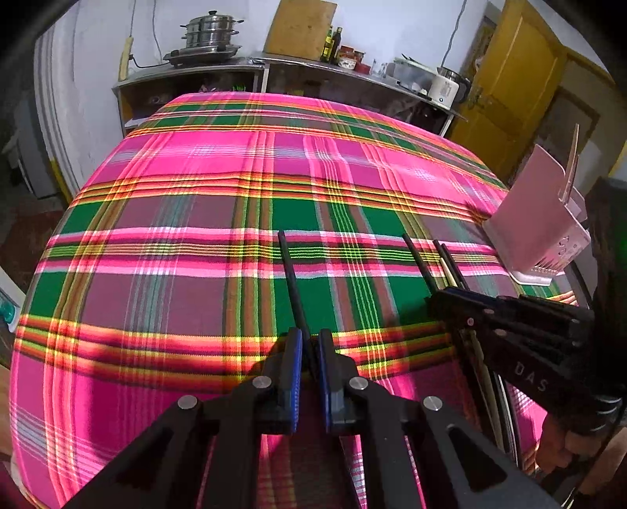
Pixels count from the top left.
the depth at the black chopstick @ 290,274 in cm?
15.0 centimetres

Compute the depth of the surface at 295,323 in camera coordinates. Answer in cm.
13.3 centimetres

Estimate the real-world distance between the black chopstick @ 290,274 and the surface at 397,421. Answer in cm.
10.8 centimetres

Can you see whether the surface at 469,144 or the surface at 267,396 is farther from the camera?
the surface at 469,144

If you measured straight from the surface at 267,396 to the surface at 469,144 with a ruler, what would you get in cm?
180.2 centimetres

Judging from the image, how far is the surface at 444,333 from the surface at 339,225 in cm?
11.4 centimetres

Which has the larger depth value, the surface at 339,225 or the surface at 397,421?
the surface at 339,225

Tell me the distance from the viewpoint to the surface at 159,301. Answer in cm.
12.0 centimetres

